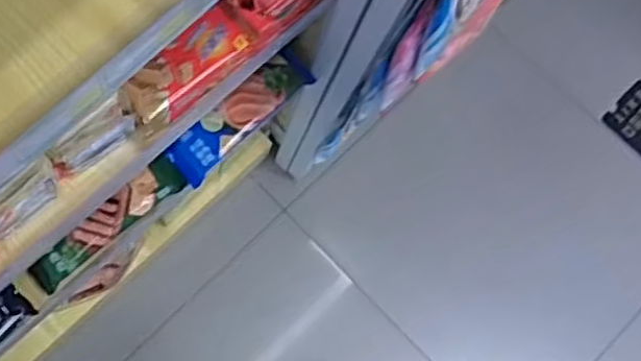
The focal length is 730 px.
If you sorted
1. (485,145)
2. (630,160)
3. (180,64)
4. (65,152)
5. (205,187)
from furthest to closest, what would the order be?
(485,145), (630,160), (205,187), (180,64), (65,152)

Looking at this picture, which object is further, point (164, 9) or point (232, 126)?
point (232, 126)

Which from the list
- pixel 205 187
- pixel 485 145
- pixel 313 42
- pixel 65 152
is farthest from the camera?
pixel 485 145

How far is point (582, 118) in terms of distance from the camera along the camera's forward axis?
1.707m

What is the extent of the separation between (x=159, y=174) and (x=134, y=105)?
286mm

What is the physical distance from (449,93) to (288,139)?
2.381 feet

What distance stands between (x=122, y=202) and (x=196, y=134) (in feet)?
0.427

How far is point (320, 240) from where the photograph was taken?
2369 mm

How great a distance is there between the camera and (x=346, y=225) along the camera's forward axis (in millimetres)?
2322

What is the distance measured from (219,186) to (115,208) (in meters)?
0.396

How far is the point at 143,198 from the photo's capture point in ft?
2.910

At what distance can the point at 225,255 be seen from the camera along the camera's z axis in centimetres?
139.6

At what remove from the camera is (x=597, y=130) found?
5.545 ft

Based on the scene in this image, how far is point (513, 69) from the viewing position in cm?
175.2

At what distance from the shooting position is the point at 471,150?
201.4cm

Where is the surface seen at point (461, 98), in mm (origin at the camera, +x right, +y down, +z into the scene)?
(354, -211, 1925)

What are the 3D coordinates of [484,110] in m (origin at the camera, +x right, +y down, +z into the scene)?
(0.405, -0.179, 1.902)

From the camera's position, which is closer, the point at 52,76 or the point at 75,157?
the point at 52,76

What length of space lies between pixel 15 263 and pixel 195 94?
9.06 inches

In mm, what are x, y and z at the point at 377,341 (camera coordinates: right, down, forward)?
(145, 424, 1984)

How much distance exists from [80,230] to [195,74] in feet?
0.995

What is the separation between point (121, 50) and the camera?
0.441 m
